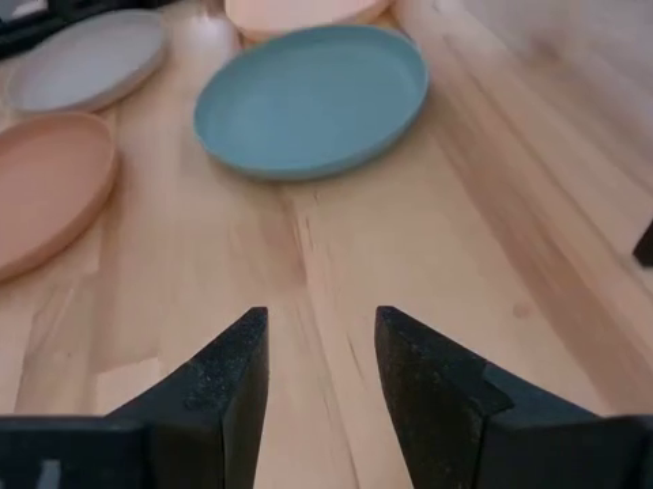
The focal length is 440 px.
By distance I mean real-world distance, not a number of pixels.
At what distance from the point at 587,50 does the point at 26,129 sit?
48.2cm

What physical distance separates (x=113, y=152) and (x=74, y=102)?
0.359 feet

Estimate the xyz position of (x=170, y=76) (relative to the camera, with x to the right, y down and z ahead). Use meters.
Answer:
(-0.156, -0.169, 0.429)

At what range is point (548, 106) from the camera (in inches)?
12.47

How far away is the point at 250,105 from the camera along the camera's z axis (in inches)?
14.59

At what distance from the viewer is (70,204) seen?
333 millimetres

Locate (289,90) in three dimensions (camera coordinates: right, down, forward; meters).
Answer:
(-0.033, -0.132, 0.376)

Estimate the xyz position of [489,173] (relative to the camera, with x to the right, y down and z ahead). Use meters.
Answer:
(0.101, -0.045, 0.287)

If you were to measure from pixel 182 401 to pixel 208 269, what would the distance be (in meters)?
0.220

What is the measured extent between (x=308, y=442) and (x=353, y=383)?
0.113 ft

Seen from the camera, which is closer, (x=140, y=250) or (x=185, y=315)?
(x=185, y=315)

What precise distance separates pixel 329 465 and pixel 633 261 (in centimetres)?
18.2

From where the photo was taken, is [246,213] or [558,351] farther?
[246,213]

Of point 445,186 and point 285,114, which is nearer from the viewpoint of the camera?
point 445,186

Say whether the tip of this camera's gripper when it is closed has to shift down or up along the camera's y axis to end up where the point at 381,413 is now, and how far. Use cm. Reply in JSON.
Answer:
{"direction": "down", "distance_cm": 5.9}

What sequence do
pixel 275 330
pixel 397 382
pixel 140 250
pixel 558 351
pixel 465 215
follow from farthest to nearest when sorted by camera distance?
pixel 140 250
pixel 465 215
pixel 275 330
pixel 558 351
pixel 397 382

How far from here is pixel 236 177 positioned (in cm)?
32.2

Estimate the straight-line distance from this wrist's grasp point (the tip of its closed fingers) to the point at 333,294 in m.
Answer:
0.140

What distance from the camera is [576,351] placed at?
0.213 metres

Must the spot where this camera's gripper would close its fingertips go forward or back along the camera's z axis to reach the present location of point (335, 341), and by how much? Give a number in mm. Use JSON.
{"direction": "forward", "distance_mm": 122}

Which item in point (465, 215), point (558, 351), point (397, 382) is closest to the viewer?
point (397, 382)

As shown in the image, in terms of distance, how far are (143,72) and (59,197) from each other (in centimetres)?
16.1

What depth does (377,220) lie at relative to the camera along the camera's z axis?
0.277 metres

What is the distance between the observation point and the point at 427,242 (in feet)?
0.859

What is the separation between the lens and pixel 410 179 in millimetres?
294

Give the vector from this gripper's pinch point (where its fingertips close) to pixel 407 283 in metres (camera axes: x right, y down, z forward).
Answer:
(0.044, 0.002, 0.138)

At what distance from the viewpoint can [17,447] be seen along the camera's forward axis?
0.106 ft
